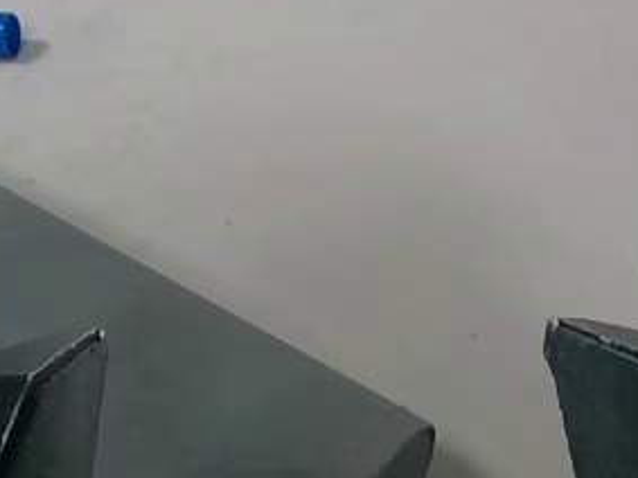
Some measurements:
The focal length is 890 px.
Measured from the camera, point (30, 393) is 7.2 cm away.
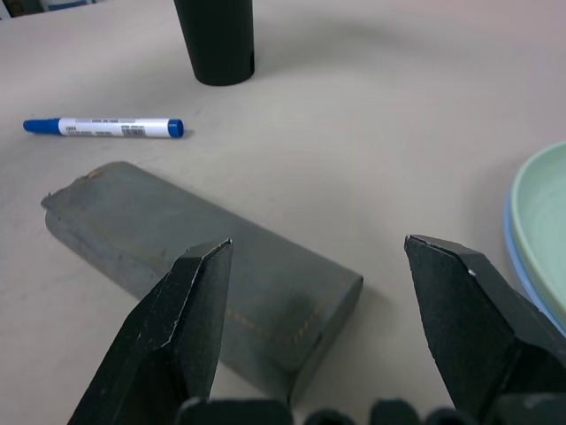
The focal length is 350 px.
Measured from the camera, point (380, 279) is 9.3 cm away.
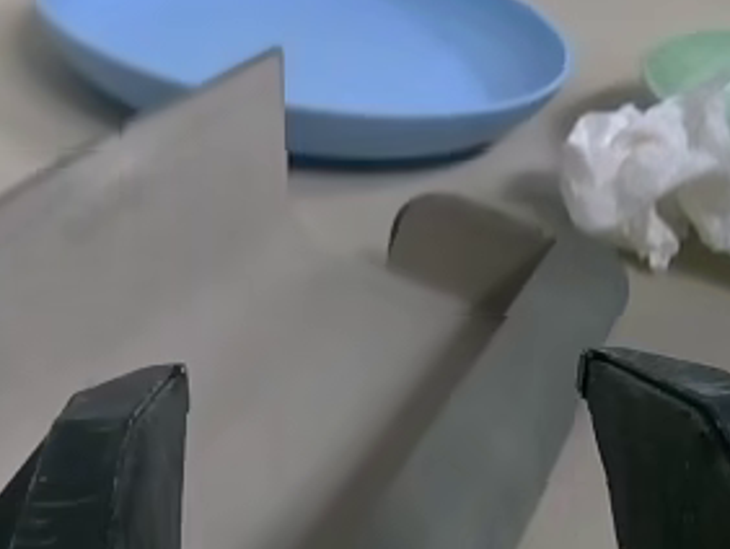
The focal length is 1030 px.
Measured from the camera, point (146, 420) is 8.5 cm away.
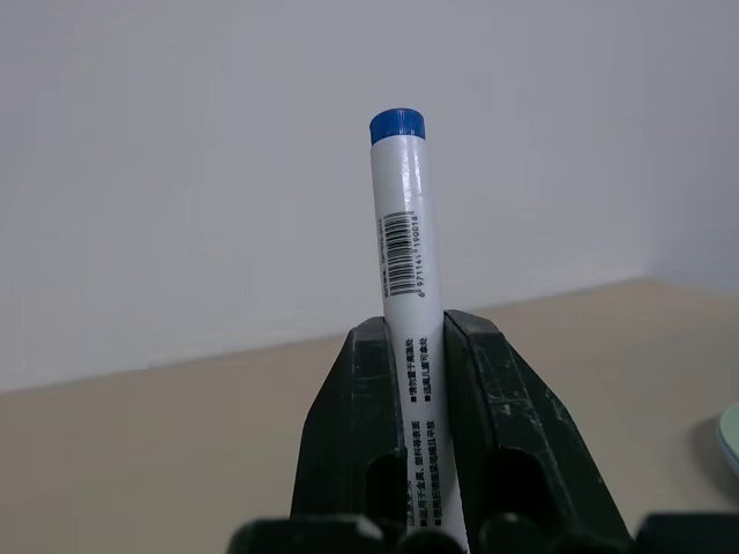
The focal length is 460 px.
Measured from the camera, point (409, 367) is 8.7 cm away.
